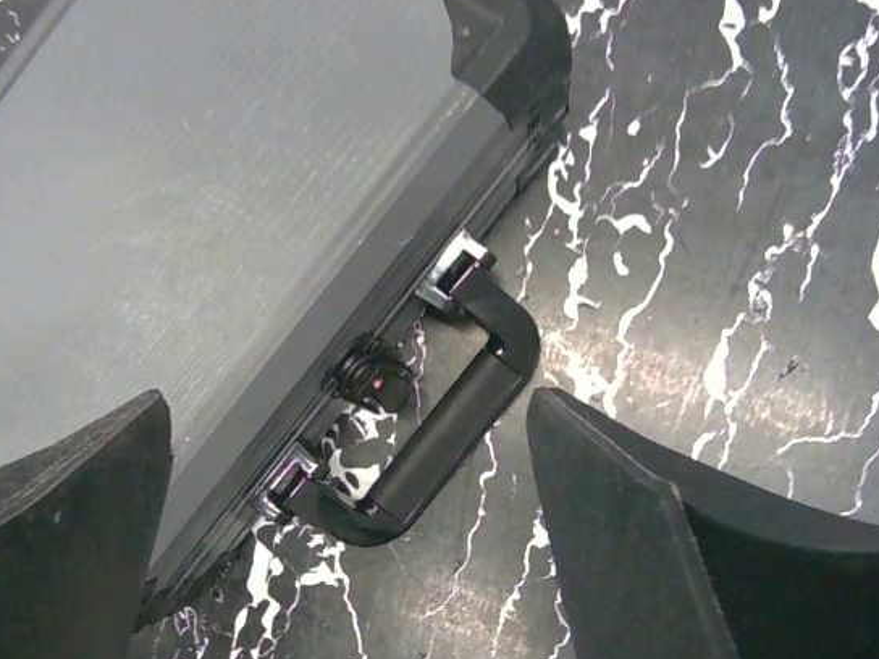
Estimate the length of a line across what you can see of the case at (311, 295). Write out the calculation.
Actual size: about 27.6 cm
Edge pixels: (1, 72), (490, 424)
Size in pixels = sqrt((490 - 1)^2 + (424 - 72)^2) = 603 px
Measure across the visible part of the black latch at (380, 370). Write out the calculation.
Actual size: about 3.2 cm
Edge pixels: (362, 408), (392, 347)
Size in pixels = sqrt((392 - 362)^2 + (408 - 347)^2) = 68 px
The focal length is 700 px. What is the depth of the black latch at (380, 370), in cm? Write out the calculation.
Depth = focal length * actual size / size in pixels = 700 * 3.2 / 68 = 32.9 cm
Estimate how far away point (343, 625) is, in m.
0.341
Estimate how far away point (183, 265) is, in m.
0.277
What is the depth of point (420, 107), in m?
0.260
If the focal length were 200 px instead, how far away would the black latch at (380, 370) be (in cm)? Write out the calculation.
Depth = focal length * actual size / size in pixels = 200 * 3.2 / 68 = 9.4 cm
